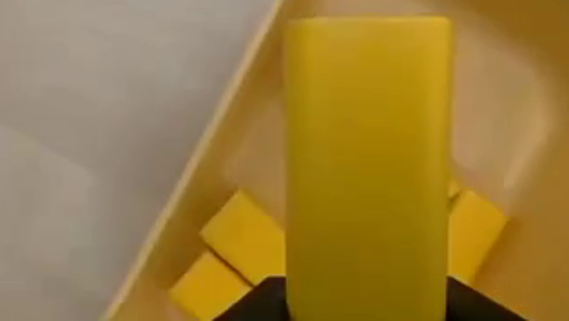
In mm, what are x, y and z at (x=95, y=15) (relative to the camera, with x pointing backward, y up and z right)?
(-233, 56, -73)

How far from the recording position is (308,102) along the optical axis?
84mm

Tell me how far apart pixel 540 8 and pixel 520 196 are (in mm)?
78

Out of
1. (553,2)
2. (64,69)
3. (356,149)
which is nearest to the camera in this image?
(356,149)

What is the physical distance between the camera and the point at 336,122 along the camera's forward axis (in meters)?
0.084

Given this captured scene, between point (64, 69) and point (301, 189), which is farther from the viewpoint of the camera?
point (64, 69)

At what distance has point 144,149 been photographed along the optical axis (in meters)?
0.238

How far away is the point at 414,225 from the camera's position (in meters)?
0.082

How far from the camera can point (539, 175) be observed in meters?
0.237

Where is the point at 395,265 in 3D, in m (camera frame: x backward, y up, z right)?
(-0.083, -0.015, 0.016)

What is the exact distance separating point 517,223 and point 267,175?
0.341ft

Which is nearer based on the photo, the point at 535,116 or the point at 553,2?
the point at 553,2

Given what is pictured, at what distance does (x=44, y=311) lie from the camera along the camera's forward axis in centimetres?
24.1

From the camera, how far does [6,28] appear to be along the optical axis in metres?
0.231

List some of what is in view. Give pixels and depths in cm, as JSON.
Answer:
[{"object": "yellow block", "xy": [368, 231], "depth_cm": 8.3}]

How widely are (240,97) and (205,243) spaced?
6.2 cm

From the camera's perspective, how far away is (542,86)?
237 millimetres

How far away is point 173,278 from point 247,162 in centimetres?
5.7
